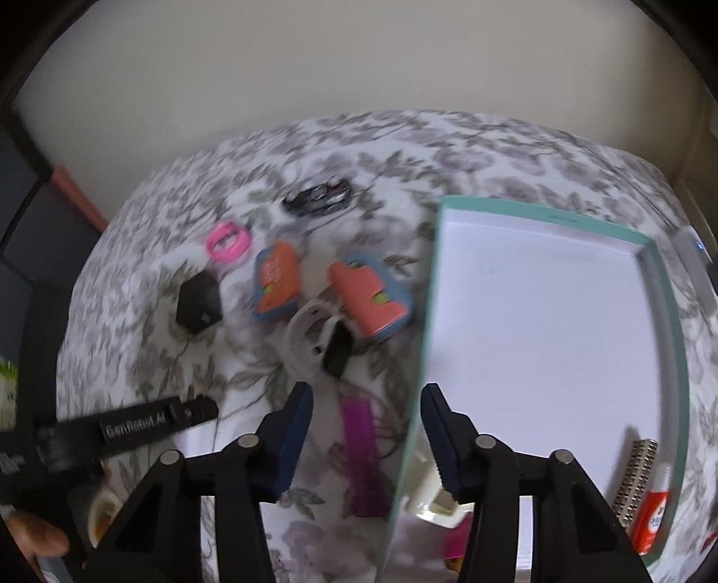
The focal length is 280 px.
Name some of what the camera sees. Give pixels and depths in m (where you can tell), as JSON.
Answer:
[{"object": "red-and-white tube", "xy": [653, 511]}, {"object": "magenta comb", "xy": [361, 444], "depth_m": 0.162}, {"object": "silver bar", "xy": [635, 480]}]

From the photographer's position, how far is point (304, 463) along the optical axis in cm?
17.0

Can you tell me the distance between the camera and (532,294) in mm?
186

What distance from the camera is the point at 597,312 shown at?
0.542 ft

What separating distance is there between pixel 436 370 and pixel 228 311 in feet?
0.63

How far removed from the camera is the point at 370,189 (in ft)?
0.90

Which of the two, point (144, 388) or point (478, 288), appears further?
point (144, 388)

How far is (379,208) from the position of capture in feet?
0.85

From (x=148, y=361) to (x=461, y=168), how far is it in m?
0.41

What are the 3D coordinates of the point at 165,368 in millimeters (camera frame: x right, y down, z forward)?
(-207, 55, 231)

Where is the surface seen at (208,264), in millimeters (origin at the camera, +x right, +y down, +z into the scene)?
(-180, -60, 281)

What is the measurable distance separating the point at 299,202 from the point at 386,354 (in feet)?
0.55

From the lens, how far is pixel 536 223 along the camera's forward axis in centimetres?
20.0

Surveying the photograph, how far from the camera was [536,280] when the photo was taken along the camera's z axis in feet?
0.62

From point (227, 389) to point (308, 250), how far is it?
146 mm

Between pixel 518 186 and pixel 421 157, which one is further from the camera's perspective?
pixel 421 157

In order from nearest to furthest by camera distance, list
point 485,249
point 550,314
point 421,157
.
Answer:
1. point 550,314
2. point 485,249
3. point 421,157

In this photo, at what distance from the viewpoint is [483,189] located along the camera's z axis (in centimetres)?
24.4
